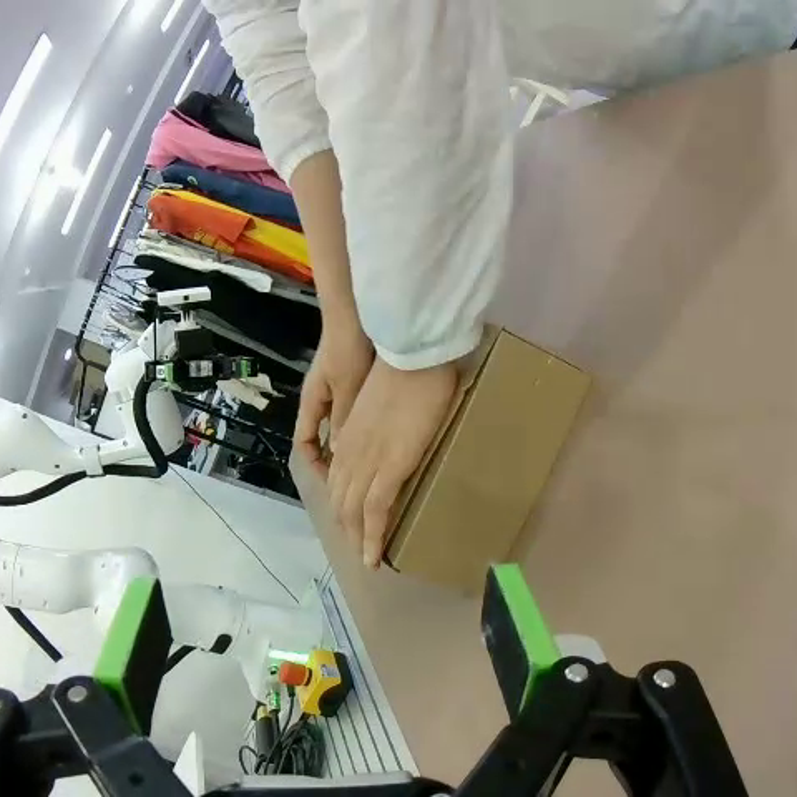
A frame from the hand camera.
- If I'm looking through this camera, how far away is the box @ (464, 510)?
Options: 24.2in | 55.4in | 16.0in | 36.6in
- 16.0in
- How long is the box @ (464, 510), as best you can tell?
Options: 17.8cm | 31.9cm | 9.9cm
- 17.8cm
